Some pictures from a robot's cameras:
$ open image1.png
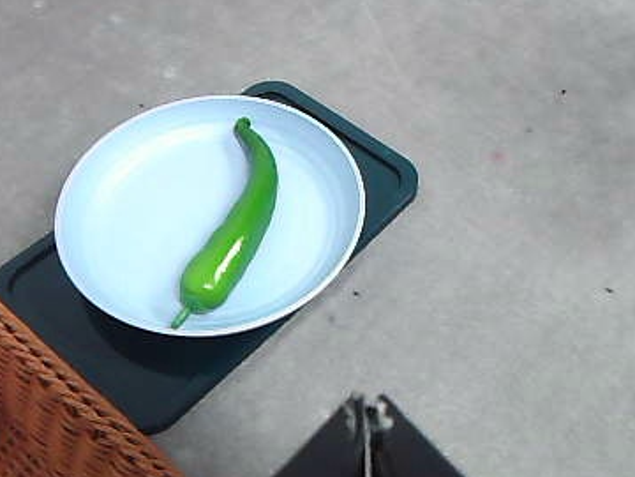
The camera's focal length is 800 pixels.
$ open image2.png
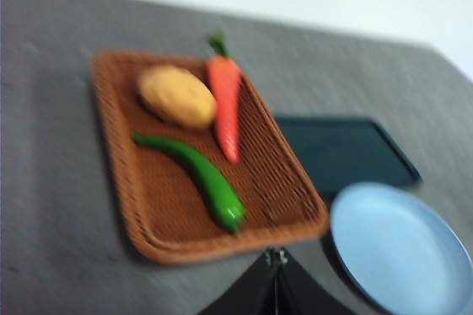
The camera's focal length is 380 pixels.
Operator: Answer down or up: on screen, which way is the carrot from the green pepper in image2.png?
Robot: up
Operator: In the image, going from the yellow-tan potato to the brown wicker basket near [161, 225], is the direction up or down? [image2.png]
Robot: down
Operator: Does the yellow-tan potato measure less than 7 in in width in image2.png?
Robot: yep
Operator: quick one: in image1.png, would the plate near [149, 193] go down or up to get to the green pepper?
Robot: down
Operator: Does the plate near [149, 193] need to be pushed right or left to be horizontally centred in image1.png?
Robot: right
